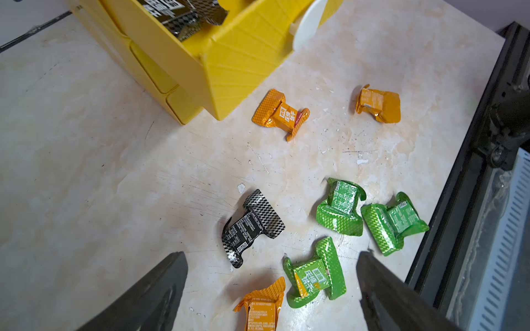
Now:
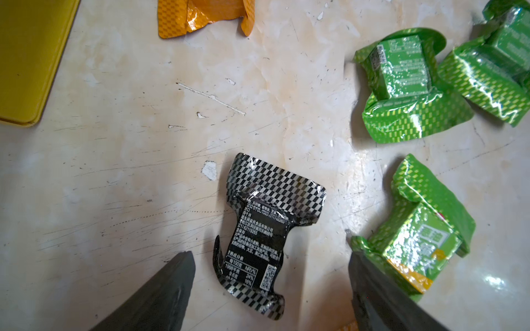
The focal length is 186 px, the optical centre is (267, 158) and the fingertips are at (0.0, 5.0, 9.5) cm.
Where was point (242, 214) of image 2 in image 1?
[246, 214]
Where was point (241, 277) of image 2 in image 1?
[232, 239]
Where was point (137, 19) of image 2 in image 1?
[246, 107]
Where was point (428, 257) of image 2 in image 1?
[311, 283]
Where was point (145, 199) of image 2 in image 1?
[208, 182]
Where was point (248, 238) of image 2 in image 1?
[243, 225]
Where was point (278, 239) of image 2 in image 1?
[254, 234]
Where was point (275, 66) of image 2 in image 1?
[292, 161]
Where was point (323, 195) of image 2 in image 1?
[282, 229]
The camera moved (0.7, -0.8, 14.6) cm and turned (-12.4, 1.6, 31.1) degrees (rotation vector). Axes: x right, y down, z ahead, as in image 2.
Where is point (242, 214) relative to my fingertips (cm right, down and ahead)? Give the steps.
Same point in image 1: (246, 214)
Lens distortion: small
Without the rotation = (246, 214) rotated by (12.4, -1.6, -31.1) degrees = (262, 178)
Parallax in y = 178 − 214 = -36 px
Pixels from centre = 178 − 158 = 20 px
Depth = (focal length × move down − pixels from centre × move ahead) / parallax = (186 × (-0.8) − 20 × 14.6) / (-36) = (-148.8 − 292) / (-36) = -440.8 / (-36) = 12.2 cm
Right of the camera ≈ -1.6 cm
Down from the camera ≈ 3.5 cm
Offset = (right, down, depth) − fingertips = (-1.6, 3.5, 12.2) − (0.0, 5.0, 9.5) = (-1.6, -1.5, 2.7) cm
Between the fingers? no
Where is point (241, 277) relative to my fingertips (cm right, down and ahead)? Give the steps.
Same point in image 1: (232, 239)
Lens distortion: small
Without the rotation = (232, 239) rotated by (12.4, -1.6, -31.1) degrees = (263, 204)
Parallax in y = 204 − 277 = -73 px
Pixels from centre = 204 − 158 = 46 px
Depth = (focal length × move down − pixels from centre × move ahead) / parallax = (186 × (-0.8) − 46 × 14.6) / (-73) = (-148.8 − 671.6) / (-73) = -820.4 / (-73) = 11.2 cm
Right of the camera ≈ -1.5 cm
Down from the camera ≈ 6.7 cm
Offset = (right, down, depth) − fingertips = (-1.5, 6.7, 11.2) − (0.0, 5.0, 9.5) = (-1.5, 1.7, 1.7) cm
Between the fingers? no
